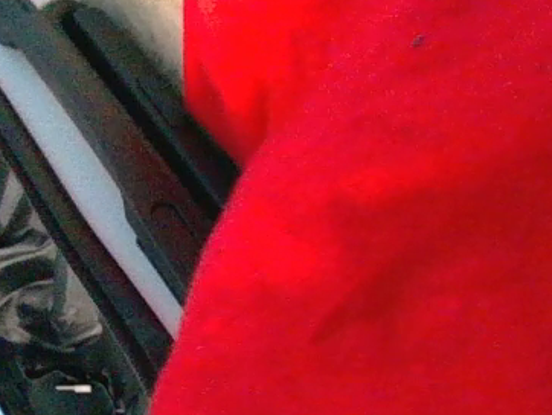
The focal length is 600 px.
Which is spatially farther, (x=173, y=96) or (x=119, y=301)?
(x=173, y=96)

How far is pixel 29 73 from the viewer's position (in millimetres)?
293

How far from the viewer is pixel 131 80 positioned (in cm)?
31.4

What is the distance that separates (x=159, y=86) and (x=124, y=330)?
0.146 m

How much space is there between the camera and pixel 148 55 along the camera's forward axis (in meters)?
0.344

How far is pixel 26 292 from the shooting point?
1.842 ft

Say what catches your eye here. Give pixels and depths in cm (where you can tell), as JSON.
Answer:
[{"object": "red cloth", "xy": [464, 264]}, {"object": "suitcase", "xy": [69, 144], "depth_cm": 27.1}]

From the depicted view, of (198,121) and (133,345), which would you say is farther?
(198,121)

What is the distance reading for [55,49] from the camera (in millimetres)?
289

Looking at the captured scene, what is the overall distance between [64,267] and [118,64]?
0.792ft

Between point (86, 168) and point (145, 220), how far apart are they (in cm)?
4.4

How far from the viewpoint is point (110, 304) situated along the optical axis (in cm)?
23.1

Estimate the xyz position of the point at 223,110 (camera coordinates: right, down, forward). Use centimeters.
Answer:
(-2.5, -4.4, 28.0)

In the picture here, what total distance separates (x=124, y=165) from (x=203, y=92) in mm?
60

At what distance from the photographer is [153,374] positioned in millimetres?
218

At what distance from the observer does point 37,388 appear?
532mm

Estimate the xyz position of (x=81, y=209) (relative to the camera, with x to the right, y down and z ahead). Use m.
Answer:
(-0.083, 0.001, 0.255)

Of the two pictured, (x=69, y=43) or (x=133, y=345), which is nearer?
(x=133, y=345)
